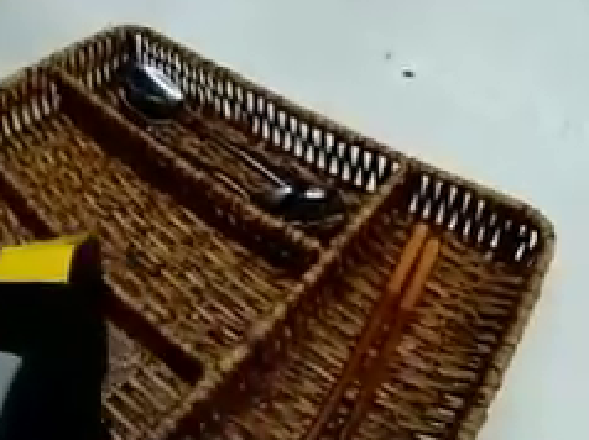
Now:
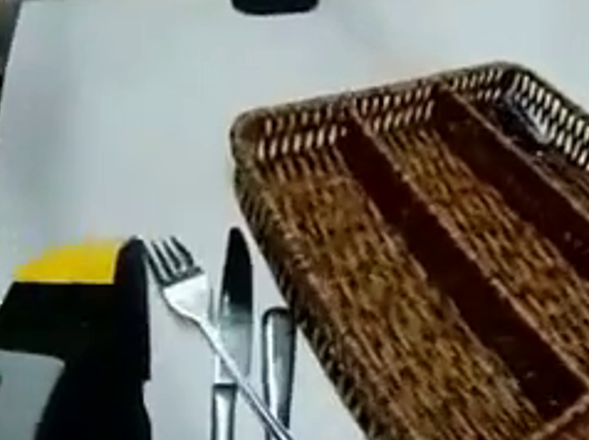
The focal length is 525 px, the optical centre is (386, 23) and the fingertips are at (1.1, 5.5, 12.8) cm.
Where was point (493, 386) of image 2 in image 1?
[145, 378]
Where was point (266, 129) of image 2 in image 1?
out of view
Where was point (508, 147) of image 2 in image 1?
[114, 116]
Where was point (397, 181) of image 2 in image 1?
[5, 182]
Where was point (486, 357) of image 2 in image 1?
[131, 347]
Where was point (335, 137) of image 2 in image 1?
out of view
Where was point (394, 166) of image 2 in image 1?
[1, 167]
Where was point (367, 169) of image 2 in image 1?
out of view
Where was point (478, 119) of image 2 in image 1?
[85, 95]
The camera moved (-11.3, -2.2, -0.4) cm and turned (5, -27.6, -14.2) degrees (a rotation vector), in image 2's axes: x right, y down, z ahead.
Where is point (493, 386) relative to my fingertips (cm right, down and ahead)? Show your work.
In image 1: (145, 378)
Lens distortion: too large to triangulate
Depth ≈ 21.8 cm
Right of the camera ≈ 5.5 cm
Down from the camera ≈ 18.7 cm
Offset = (right, down, depth) - fingertips = (5.5, 18.7, 21.8) - (1.1, 5.5, 12.8) = (4.4, 13.2, 9.0) cm
Between the fingers? no
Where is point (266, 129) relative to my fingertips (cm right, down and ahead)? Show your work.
In image 1: out of view, so can't triangulate
Depth ≈ 33.7 cm
Right of the camera ≈ -8.0 cm
Down from the camera ≈ 7.0 cm
Offset = (right, down, depth) - fingertips = (-8.0, 7.0, 33.7) - (1.1, 5.5, 12.8) = (-9.1, 1.5, 20.9) cm
Between the fingers? no
